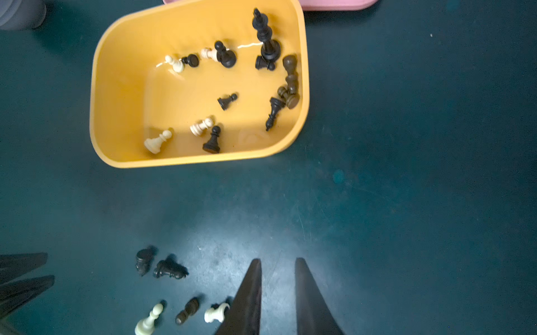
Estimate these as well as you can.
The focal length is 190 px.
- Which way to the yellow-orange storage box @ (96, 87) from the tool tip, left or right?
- Left.
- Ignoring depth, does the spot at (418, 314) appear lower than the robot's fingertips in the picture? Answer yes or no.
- Yes.
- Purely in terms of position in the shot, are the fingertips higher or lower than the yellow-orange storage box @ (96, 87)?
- Lower.
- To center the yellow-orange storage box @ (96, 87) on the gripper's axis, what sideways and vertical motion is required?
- Left by 0.204 metres, up by 0.066 metres.
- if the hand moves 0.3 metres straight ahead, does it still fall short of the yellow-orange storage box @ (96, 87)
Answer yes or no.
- No.
